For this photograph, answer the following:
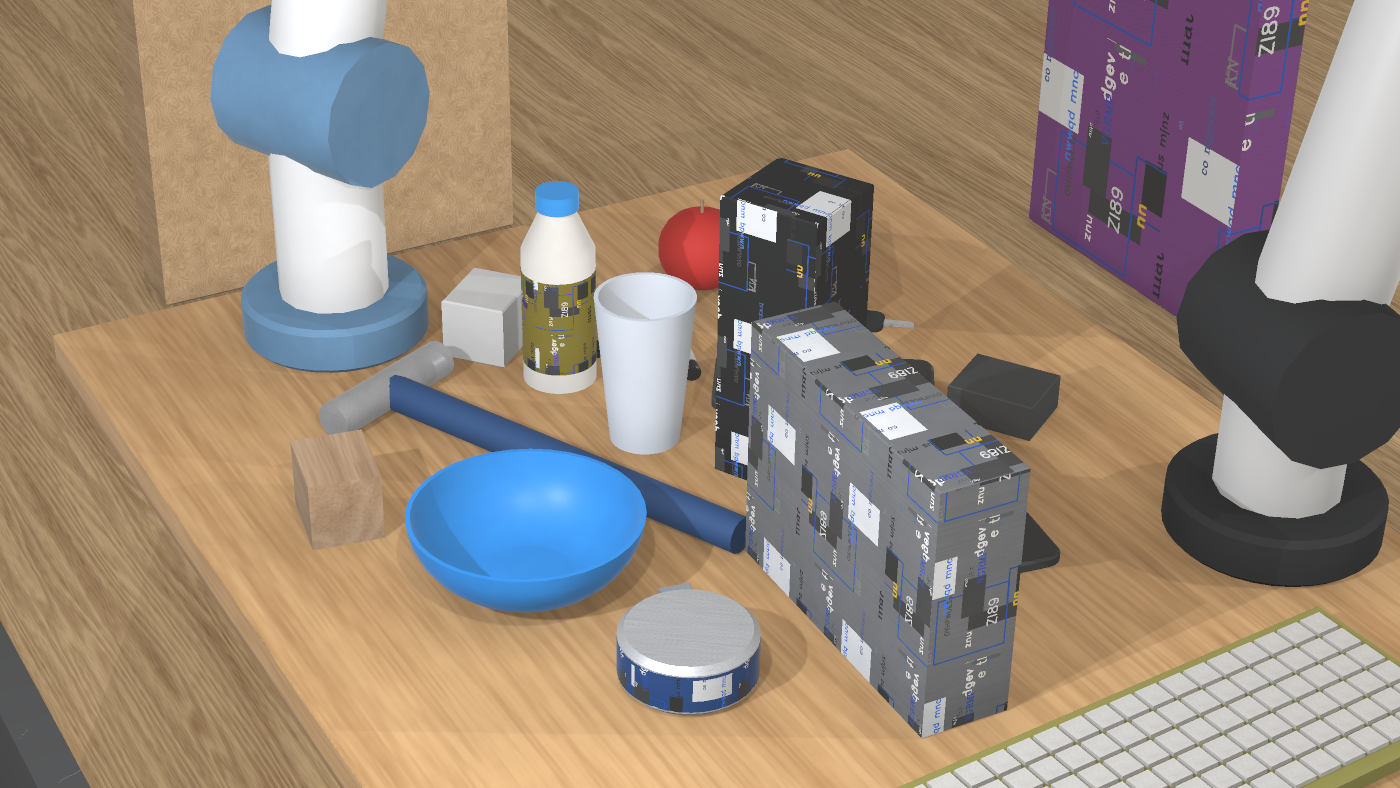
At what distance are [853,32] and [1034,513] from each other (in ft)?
9.594

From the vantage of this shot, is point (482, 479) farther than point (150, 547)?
No

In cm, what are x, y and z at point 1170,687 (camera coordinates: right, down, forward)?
(27.4, 17.1, 142.9)

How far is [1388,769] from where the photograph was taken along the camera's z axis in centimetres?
138.4

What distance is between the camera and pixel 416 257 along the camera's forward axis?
191.6cm

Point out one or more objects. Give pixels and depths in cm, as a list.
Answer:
- block (484,318): 175.4 cm

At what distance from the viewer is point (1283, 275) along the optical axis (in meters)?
1.490

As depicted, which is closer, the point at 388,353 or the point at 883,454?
the point at 883,454

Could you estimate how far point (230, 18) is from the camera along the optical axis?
336.9 cm

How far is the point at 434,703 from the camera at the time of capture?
143.4cm

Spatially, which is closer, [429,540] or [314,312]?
[429,540]

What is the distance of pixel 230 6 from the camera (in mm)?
3361

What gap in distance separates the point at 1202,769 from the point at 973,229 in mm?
2456

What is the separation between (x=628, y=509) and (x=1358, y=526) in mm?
459

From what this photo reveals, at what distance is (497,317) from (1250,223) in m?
1.886

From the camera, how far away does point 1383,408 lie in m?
1.505

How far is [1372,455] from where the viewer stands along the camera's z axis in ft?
10.580

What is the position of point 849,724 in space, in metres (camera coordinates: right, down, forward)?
(0.087, 0.191, 1.423)
